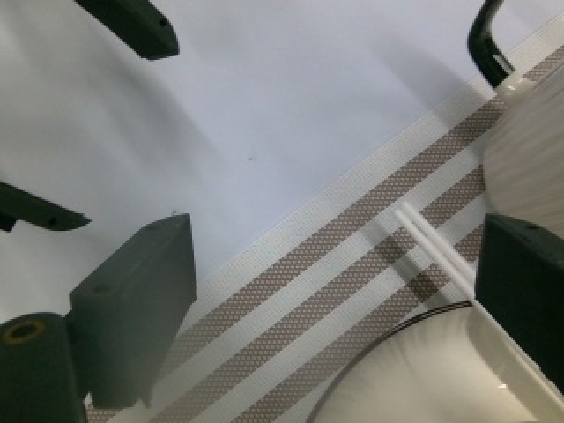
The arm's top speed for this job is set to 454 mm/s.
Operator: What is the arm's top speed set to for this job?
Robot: The arm's top speed is set to 454 mm/s.
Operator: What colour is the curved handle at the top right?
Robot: Black or very dark.
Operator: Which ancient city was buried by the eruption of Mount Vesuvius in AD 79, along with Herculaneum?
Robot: Pompeii.
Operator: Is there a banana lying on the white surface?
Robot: No, there isn't.
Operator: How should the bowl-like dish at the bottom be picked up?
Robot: Grip it gently by the rim and keep it level so that nothing inside spills.
Operator: Give me the depth of pixel (510, 30). Report lengths in centimetres. Roughly is fine. Say it as you would aloud.
Robot: twenty centimetres
